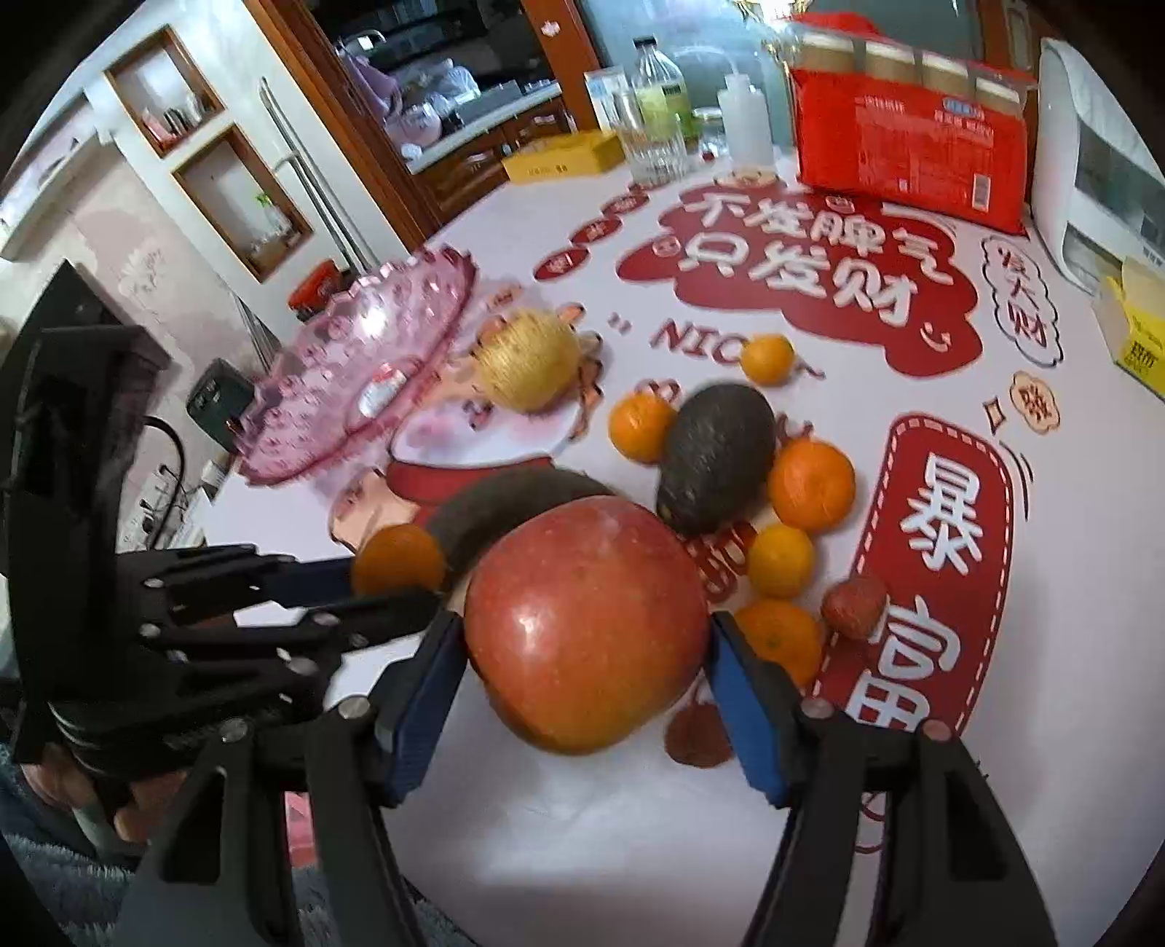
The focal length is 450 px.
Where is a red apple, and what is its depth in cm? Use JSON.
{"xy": [588, 606], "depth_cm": 8.9}
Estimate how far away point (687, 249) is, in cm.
35.5
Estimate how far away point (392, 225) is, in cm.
110.9
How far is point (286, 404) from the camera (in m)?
0.376
